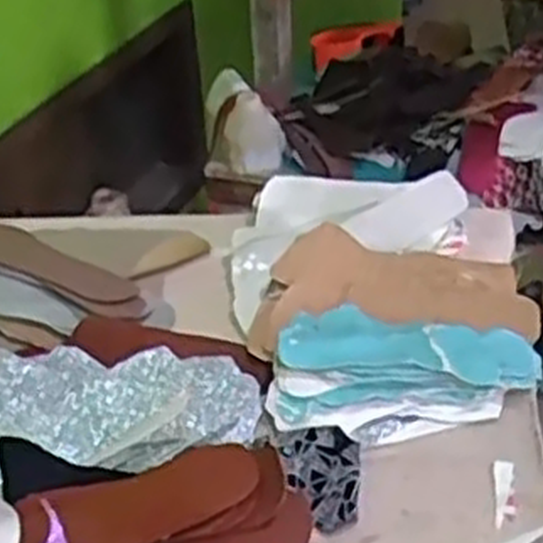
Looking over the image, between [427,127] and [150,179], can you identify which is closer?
[427,127]

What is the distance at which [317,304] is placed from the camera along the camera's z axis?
85.6 cm

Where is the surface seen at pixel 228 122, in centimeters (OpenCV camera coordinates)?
(-5.6, -19.6, 134.4)

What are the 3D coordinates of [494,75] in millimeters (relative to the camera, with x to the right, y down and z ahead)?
(304, -268, 1370)

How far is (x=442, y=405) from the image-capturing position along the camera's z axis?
766mm

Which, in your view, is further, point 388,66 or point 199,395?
point 388,66

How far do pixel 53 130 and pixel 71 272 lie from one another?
3.992ft

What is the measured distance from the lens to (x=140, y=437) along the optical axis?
73.5cm

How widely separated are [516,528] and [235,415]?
0.707ft

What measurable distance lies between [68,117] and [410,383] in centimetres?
144.5

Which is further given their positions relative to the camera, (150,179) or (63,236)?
(150,179)

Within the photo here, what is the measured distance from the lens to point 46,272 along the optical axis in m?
0.91

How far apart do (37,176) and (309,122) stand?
0.91 metres

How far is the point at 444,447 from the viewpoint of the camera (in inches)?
29.63

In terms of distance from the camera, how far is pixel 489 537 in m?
0.68

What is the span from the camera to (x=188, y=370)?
0.76m

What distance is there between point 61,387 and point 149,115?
1.43 m

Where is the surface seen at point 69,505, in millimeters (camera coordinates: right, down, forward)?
(-125, 146, 653)

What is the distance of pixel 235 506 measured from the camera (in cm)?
66.5

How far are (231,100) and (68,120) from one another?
2.649 ft

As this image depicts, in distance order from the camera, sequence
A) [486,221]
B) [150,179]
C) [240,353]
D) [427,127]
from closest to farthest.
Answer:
1. [240,353]
2. [486,221]
3. [427,127]
4. [150,179]

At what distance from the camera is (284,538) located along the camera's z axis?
663mm

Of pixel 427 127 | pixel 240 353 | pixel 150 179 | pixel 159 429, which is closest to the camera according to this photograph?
pixel 159 429
